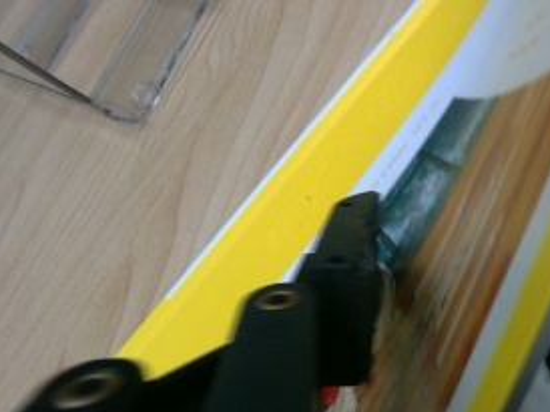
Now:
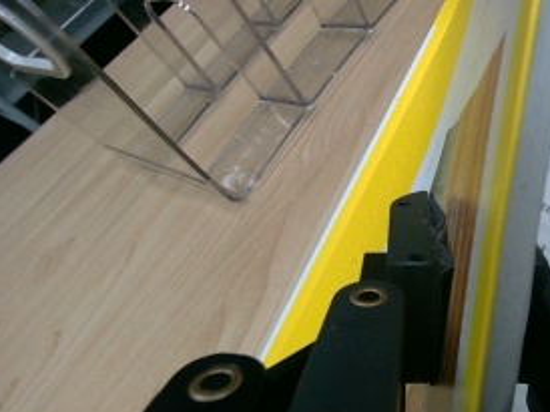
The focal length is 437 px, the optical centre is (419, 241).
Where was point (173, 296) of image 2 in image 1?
[72, 246]
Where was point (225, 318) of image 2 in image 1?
[132, 272]
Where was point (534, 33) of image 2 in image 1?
moved
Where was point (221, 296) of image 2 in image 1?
[126, 245]
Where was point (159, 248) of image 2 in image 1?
[51, 187]
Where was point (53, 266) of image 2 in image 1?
out of view
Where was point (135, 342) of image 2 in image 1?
[34, 303]
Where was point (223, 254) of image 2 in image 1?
[125, 192]
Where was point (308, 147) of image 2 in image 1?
[216, 48]
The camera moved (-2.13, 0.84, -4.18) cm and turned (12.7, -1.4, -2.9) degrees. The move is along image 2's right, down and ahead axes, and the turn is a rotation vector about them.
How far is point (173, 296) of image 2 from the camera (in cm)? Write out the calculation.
Same point in image 1: (72, 246)
Lens distortion: small
With the camera's turn undone = (72, 246) rotated by (-12.7, 1.4, 2.9) degrees = (79, 326)
Parallax in x = 79 − 173 = -94 px
Pixels from centre = 79 − 419 = -340 px
Depth = (focal length × move right − pixels from centre × move ahead) / parallax = (437 × (-2.13) − (-340) × (-4.18)) / (-94) = (-930.81 − 1421.2) / (-94) = -2352.01 / (-94) = 25.0 cm
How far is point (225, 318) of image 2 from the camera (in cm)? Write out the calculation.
Same point in image 1: (132, 272)
Lens distortion: small
With the camera's turn undone = (132, 272) rotated by (-12.7, 1.4, 2.9) degrees = (133, 356)
Parallax in x = 133 − 225 = -92 px
Pixels from centre = 133 − 419 = -286 px
Depth = (focal length × move right − pixels from centre × move ahead) / parallax = (437 × (-2.13) − (-286) × (-4.18)) / (-92) = (-930.81 − 1195.48) / (-92) = -2126.29 / (-92) = 23.1 cm
